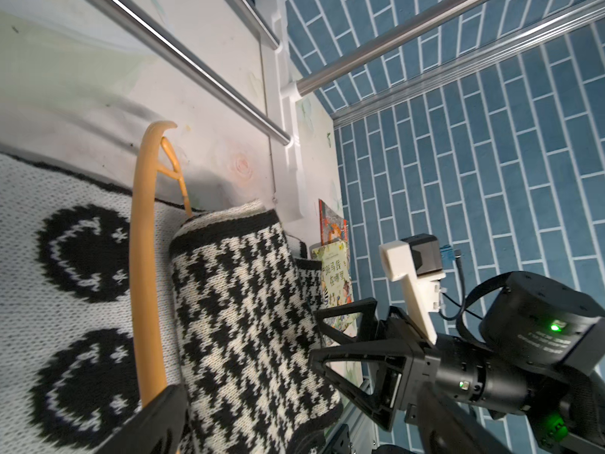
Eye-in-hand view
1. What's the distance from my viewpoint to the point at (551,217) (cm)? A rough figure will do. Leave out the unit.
56
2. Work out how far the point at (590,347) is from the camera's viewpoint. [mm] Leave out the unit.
175
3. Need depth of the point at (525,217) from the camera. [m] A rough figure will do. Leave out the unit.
0.58
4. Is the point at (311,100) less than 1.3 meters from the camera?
yes
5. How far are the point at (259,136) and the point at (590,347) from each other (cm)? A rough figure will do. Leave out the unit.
41
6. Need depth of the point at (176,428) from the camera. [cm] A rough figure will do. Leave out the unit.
8
